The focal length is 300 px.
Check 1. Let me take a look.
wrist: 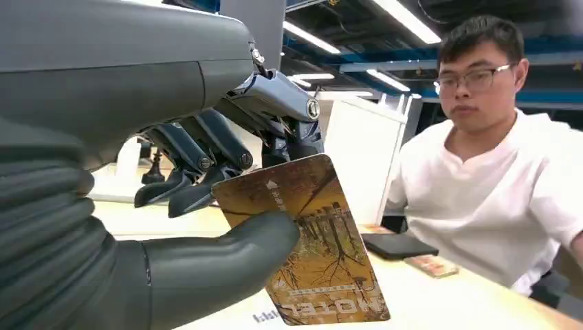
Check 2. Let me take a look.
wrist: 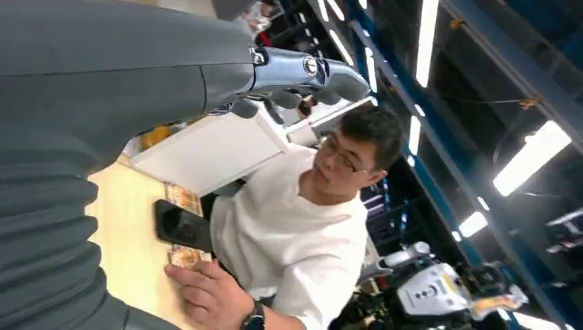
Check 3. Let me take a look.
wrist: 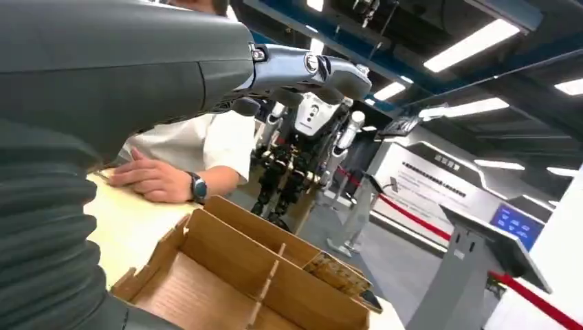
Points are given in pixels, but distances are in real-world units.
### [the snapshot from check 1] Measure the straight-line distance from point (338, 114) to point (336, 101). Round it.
2 centimeters

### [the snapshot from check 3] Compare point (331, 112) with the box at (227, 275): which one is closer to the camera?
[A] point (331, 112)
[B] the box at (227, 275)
[B]

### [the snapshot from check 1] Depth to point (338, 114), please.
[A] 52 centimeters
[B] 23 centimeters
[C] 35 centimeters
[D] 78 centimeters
[A]

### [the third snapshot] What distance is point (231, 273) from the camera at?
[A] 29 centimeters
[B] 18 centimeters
[A]

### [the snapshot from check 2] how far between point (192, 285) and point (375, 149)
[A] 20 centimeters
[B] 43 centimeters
[B]

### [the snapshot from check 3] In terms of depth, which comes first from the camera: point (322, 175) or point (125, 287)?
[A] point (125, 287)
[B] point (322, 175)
[A]

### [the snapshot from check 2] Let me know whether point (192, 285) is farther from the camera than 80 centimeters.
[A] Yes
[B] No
[B]

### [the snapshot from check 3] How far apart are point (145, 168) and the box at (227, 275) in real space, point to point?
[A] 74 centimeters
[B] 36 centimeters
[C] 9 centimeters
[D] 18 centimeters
[B]

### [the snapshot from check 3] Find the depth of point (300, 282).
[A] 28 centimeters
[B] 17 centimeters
[A]

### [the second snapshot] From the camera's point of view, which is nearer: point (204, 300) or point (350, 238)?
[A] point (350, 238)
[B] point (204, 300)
[B]

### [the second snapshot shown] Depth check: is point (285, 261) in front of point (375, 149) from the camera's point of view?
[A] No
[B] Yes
[A]

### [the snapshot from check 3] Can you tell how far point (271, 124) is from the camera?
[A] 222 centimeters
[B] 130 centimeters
[A]

